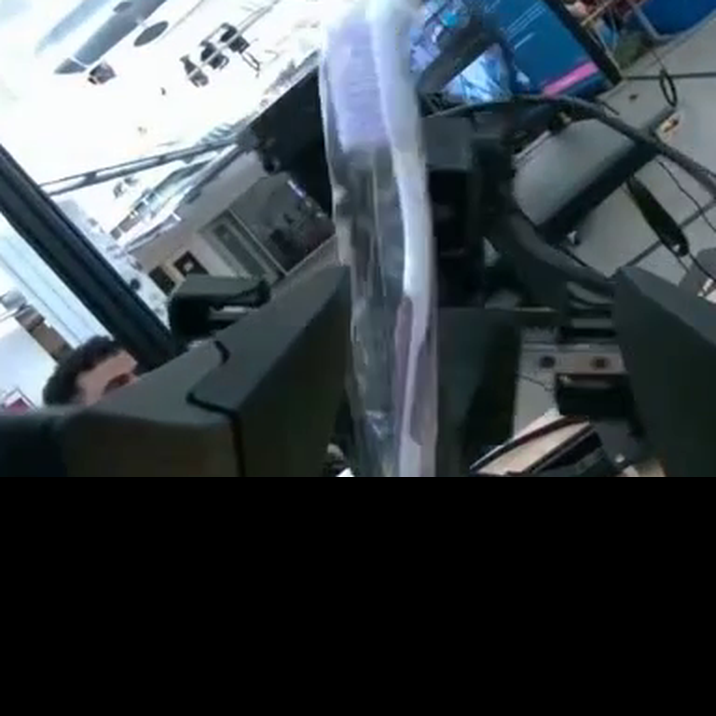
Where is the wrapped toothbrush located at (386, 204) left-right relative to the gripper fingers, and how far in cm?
Left by 1.9 centimeters

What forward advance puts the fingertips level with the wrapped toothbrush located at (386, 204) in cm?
Approx. 2.7 centimeters

